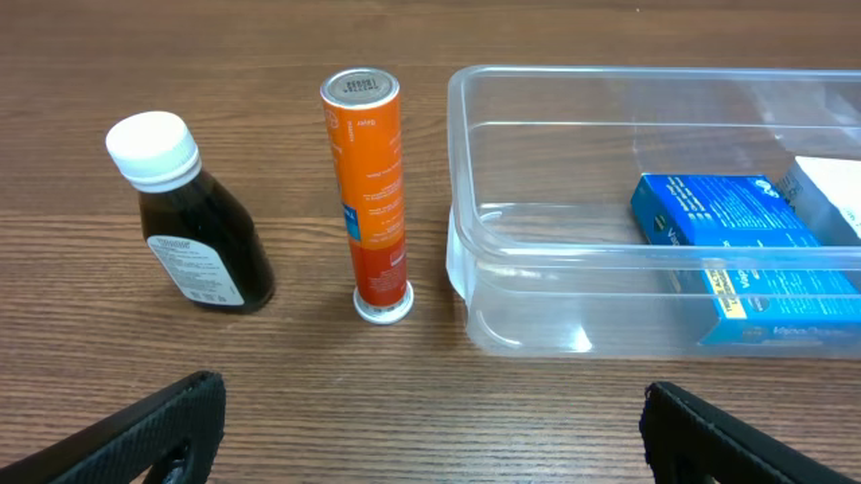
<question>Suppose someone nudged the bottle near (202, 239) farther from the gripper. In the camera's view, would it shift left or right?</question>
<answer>left</answer>
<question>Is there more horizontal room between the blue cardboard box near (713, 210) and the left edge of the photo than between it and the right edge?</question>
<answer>yes</answer>
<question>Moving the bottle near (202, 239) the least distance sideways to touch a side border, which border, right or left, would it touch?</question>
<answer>left</answer>
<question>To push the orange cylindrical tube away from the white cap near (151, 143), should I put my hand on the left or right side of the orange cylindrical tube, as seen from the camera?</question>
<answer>left</answer>
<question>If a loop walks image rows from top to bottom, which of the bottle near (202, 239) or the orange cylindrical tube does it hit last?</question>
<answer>the bottle</answer>
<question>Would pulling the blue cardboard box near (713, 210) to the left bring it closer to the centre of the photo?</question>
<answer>yes</answer>
